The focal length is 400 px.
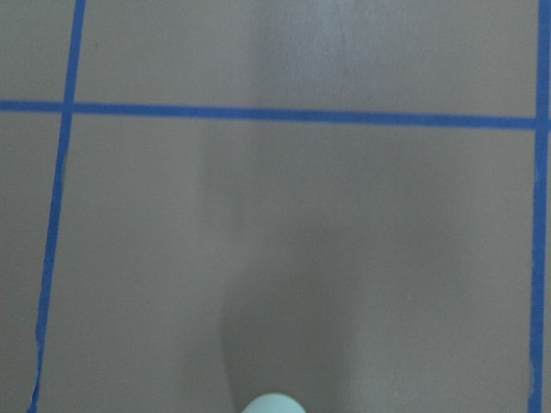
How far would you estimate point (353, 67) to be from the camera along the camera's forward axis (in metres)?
0.34

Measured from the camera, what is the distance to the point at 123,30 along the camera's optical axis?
362 millimetres

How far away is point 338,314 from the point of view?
0.33m

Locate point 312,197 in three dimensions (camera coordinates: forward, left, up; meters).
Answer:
(0.336, -0.031, 0.006)

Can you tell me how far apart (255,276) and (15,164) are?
242mm

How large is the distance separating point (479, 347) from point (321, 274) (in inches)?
5.39

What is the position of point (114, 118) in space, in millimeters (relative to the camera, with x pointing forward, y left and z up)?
(357, 144, 78)

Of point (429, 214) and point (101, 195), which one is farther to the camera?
point (101, 195)

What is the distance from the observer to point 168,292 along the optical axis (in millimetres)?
341

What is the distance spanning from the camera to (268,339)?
33.0 cm

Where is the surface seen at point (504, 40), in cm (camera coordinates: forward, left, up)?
(33.1, -19.1, 13.8)

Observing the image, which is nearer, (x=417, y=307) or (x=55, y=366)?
(x=417, y=307)

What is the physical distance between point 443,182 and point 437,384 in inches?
6.38

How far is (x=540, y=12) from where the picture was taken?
330 mm

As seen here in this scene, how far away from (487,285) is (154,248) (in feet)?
0.91

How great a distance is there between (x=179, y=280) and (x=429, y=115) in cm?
25.3

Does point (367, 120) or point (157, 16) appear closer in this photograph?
point (367, 120)

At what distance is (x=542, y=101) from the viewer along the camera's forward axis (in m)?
0.33

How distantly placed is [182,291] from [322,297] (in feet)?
0.39

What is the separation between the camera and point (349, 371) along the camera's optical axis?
0.32 m

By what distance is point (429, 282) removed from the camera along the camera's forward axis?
32.3cm
